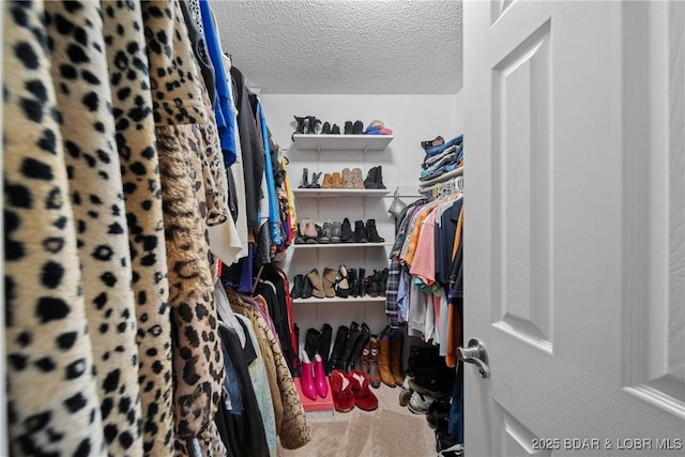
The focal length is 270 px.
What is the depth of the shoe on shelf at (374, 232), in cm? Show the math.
Opposite edges: (368, 219), (379, 242)
Real size across the view ~ 19.6 cm
Apparent size = sqrt((379 - 368)**2 + (242 - 219)**2) = 25 px
Distance = focal length * real size / apparent size = 270 * 19.6 / 25 = 211.7 cm
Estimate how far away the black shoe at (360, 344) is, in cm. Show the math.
Opposite edges: (365, 322), (351, 370)
Real size across the view ~ 37.2 cm
Apparent size = sqrt((365 - 351)**2 + (370 - 322)**2) = 50 px
Distance = focal length * real size / apparent size = 270 * 37.2 / 50 = 200.9 cm
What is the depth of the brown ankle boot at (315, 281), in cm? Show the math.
Opposite edges: (313, 269), (320, 298)
Real size across the view ~ 22.8 cm
Apparent size = sqrt((320 - 313)**2 + (298 - 269)**2) = 30 px
Distance = focal length * real size / apparent size = 270 * 22.8 / 30 = 205.2 cm
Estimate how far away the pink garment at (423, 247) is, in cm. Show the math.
Opposite edges: (434, 207), (431, 285)
Real size across the view ~ 38.8 cm
Apparent size = sqrt((434 - 431)**2 + (285 - 207)**2) = 78 px
Distance = focal length * real size / apparent size = 270 * 38.8 / 78 = 134.3 cm
